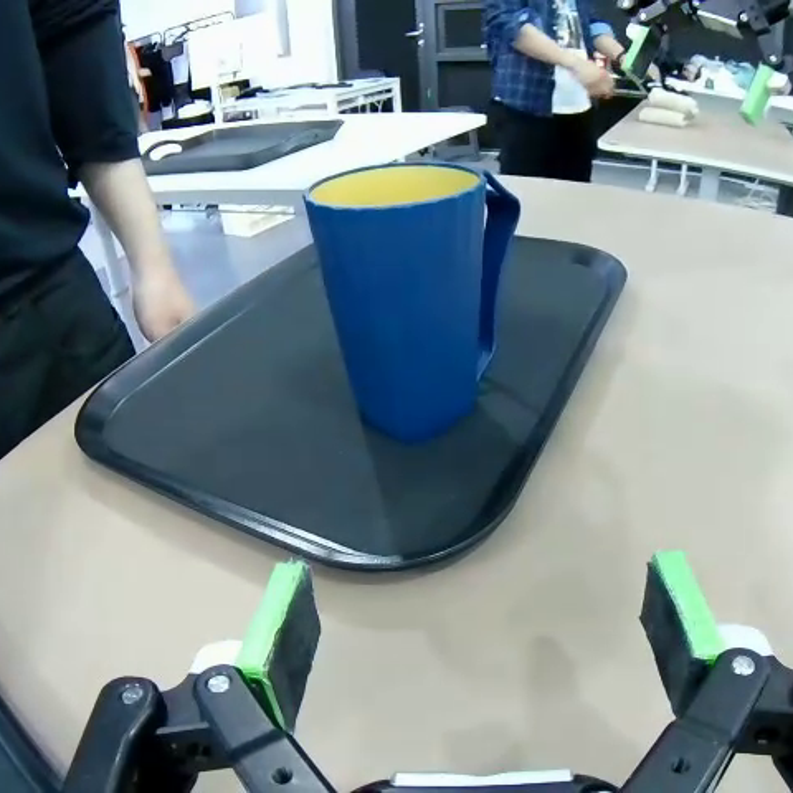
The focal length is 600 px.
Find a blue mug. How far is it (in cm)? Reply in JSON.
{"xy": [412, 256], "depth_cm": 23.0}
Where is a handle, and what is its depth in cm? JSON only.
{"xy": [504, 207], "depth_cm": 28.6}
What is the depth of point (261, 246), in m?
2.935
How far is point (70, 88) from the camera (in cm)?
34.7
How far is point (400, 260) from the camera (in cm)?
22.9
